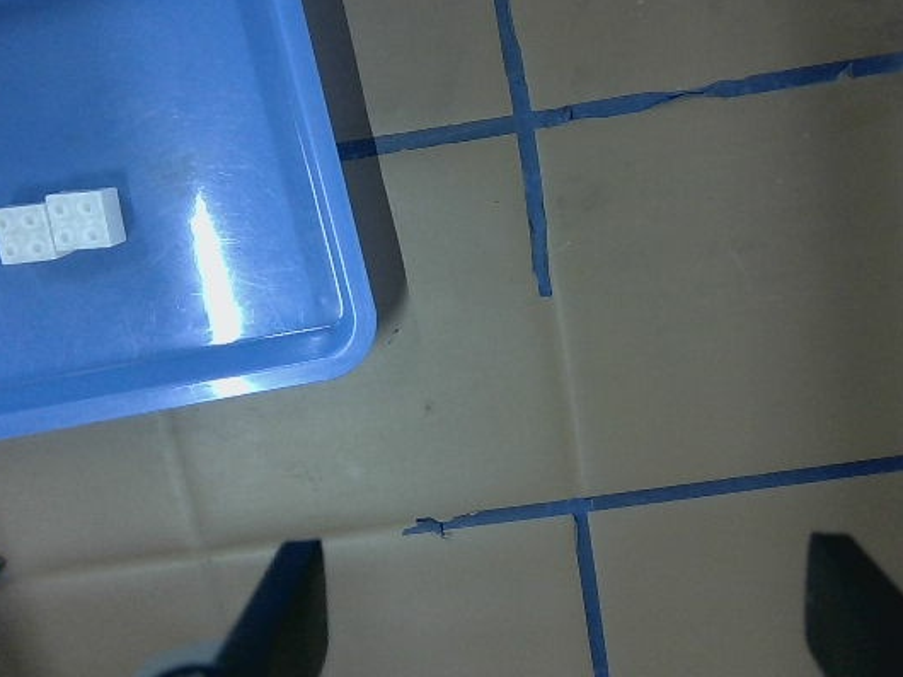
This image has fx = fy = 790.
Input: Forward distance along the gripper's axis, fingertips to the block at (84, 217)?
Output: Something like 28.5 cm.
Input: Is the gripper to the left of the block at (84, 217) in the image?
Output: No
